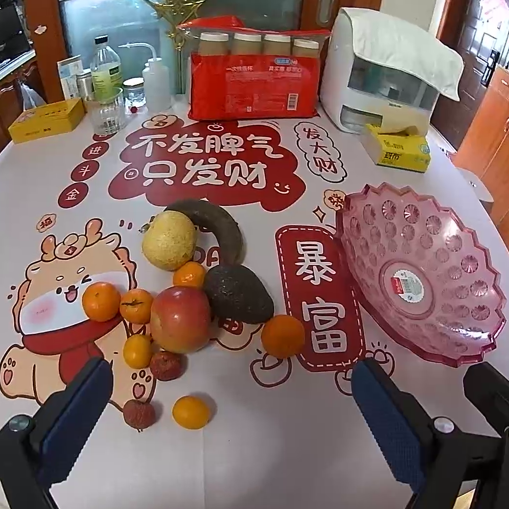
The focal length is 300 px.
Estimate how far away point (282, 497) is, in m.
0.23
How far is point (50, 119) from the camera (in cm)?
53.3
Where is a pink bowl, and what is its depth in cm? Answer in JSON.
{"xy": [425, 277], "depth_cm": 37.6}
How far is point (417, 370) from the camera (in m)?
0.30
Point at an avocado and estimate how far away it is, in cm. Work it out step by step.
Pixel: (237, 295)
Edges: (205, 293), (268, 294)
Span in pixels = sqrt((268 - 205)**2 + (294 - 293)**2) = 63 px
Actual span ~ 6.6 cm
Distance = focal length * actual span / span in pixels = 300 * 6.6 / 63 = 31.4 cm
